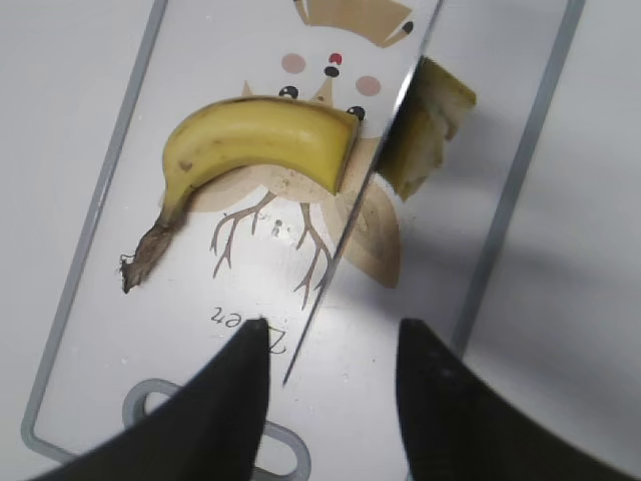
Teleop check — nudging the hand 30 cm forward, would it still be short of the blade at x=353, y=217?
no
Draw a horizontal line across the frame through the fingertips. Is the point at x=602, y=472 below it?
yes
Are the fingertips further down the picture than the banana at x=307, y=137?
yes
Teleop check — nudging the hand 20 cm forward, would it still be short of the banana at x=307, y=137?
no
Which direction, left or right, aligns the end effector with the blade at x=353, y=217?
right
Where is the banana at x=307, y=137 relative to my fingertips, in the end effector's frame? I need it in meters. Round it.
0.01 left, then 0.03 up, then 0.13 forward
